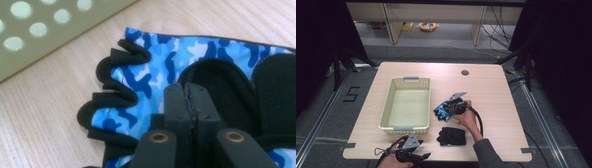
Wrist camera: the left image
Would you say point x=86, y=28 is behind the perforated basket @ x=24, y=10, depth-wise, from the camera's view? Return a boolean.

True

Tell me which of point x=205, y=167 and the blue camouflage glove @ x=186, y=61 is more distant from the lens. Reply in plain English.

Between point x=205, y=167 and the blue camouflage glove @ x=186, y=61, the greater distance from the camera belongs to the blue camouflage glove @ x=186, y=61.

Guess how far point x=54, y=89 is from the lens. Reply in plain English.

Measured from the camera, point x=54, y=89 is 14 centimeters away.

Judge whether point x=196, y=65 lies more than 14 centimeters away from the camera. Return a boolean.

False

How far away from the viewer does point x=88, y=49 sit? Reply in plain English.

Point x=88, y=49 lies at roughly 15 centimeters from the camera.

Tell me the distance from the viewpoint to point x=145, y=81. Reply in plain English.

The distance from the camera to point x=145, y=81 is 11 centimeters.

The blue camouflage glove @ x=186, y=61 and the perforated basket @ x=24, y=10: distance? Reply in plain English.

Taking depth into account, the blue camouflage glove @ x=186, y=61 and the perforated basket @ x=24, y=10 are 8 centimeters apart.

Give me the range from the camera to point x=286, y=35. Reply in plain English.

The depth at point x=286, y=35 is 14 centimeters.

